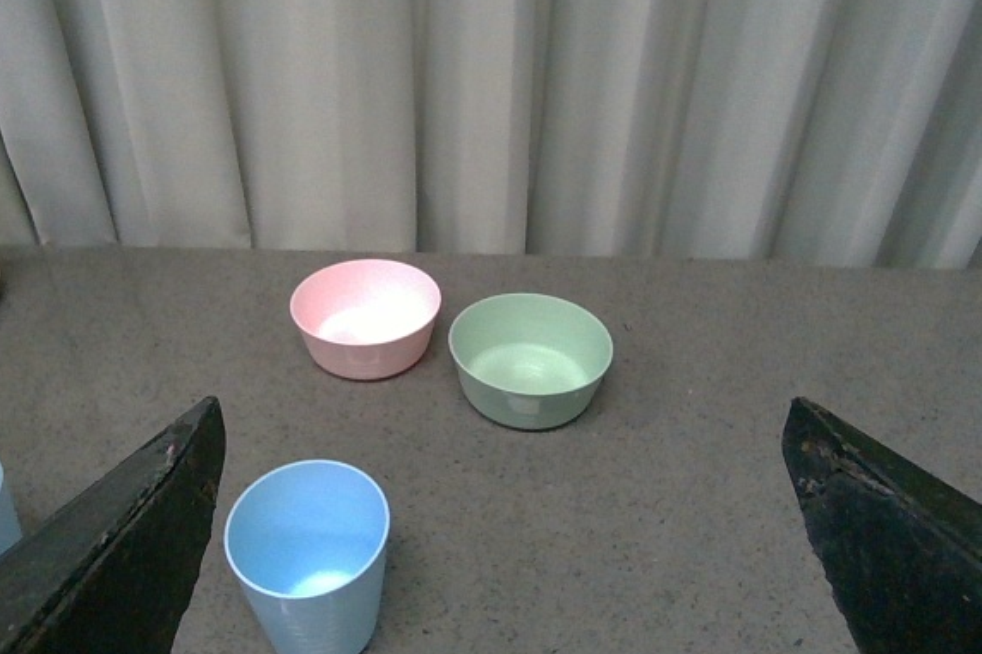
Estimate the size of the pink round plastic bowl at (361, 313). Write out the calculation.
True span ≈ 11.3 cm
Edges: (294, 319), (433, 319)
Apparent span = 433 − 294 = 139 px
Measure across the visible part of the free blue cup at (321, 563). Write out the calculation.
True span ≈ 7.2 cm
Edges: (229, 563), (383, 563)
Apparent span = 383 − 229 = 154 px
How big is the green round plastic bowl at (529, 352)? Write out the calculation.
True span ≈ 11.5 cm
Edges: (455, 361), (612, 361)
Apparent span = 612 − 455 = 157 px
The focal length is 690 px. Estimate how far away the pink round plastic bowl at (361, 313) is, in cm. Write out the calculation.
Distance from the camera = focal length × true span / apparent span = 690 × 11.3 / 139 = 56.1 cm
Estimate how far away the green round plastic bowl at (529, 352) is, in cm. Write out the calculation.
Distance from the camera = focal length × true span / apparent span = 690 × 11.5 / 157 = 50.5 cm
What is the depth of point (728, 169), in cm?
67.7
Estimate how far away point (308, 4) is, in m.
0.579
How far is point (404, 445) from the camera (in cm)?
47.5
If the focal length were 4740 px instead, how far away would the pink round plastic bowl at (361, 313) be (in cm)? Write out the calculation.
Distance from the camera = focal length × true span / apparent span = 4740 × 11.3 / 139 = 385.3 cm
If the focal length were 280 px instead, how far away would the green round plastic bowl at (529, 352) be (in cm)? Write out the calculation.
Distance from the camera = focal length × true span / apparent span = 280 × 11.5 / 157 = 20.5 cm
